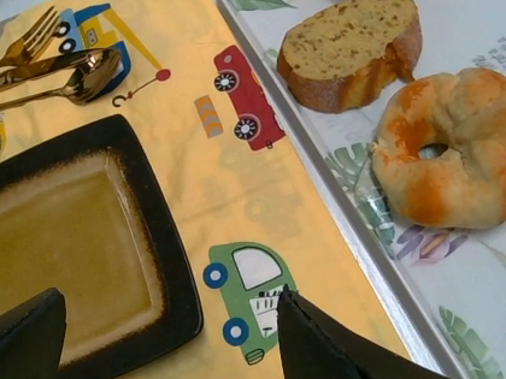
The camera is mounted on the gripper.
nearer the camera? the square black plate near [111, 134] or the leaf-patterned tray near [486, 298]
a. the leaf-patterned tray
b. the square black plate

a.

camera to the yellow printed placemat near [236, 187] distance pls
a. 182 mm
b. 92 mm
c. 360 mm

c.

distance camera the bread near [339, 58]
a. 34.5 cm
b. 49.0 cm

a.

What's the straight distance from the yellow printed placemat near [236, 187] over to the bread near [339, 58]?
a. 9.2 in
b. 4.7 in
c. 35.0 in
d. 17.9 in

b.

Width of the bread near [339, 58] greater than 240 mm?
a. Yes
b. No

b.

